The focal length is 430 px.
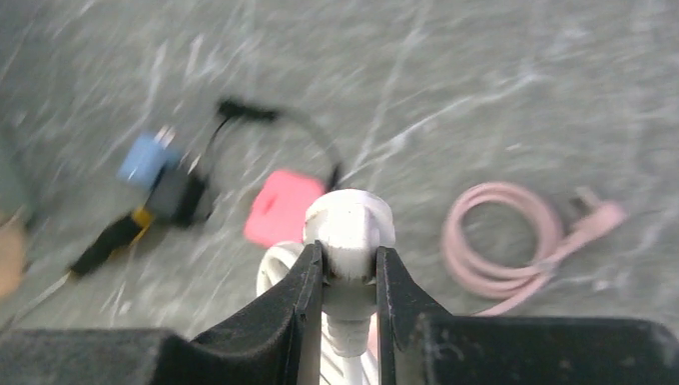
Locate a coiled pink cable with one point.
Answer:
[506, 238]

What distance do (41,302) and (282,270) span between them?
29.4 cm

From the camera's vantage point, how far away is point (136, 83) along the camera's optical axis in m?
0.481

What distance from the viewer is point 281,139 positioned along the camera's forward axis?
422 mm

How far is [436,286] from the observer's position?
0.345 m

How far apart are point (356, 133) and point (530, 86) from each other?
6.65 inches

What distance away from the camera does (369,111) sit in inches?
16.37

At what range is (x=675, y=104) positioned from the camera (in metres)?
0.362

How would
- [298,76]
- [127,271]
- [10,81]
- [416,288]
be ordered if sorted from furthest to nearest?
[10,81]
[298,76]
[127,271]
[416,288]

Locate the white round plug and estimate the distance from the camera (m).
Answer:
(348, 228), 0.142 m

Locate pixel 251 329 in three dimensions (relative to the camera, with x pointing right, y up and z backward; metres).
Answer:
(-0.016, -0.025, -0.079)

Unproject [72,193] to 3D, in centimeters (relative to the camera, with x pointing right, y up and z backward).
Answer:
(-26.1, -0.1, -44.4)

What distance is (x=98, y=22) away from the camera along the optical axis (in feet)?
1.721

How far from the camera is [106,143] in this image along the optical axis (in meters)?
0.459

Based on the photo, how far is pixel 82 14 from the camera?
535 millimetres

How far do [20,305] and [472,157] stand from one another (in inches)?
16.90

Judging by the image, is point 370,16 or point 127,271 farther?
point 370,16

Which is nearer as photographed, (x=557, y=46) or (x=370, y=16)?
(x=557, y=46)

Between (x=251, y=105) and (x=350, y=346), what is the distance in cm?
32.0
